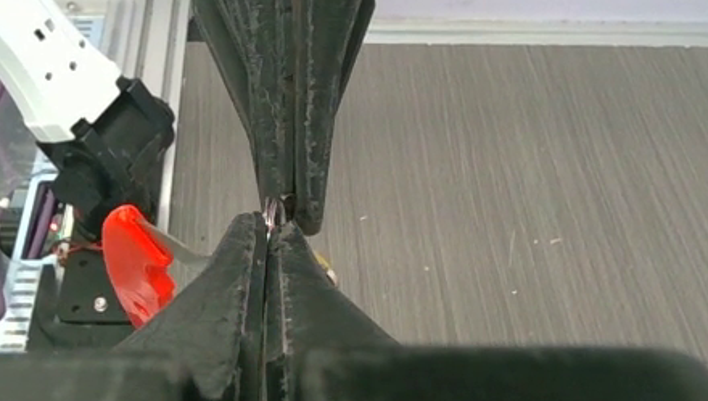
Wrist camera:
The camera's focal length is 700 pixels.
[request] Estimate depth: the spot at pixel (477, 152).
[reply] In camera coordinates, the spot at pixel (477, 152) has a depth of 26.4 inches.
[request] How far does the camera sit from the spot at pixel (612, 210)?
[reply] The depth at the spot at pixel (612, 210) is 25.6 inches.
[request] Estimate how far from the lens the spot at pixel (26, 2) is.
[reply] The depth of the spot at pixel (26, 2) is 16.1 inches.
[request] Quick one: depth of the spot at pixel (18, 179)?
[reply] Along the camera's viewing axis, the spot at pixel (18, 179) is 23.5 inches out.
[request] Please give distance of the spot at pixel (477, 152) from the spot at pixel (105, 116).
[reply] The estimated distance from the spot at pixel (105, 116) to the spot at pixel (477, 152) is 13.9 inches.
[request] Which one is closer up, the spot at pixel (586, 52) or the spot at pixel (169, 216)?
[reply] Weighing the spot at pixel (586, 52) against the spot at pixel (169, 216) for camera distance, the nearer is the spot at pixel (169, 216).
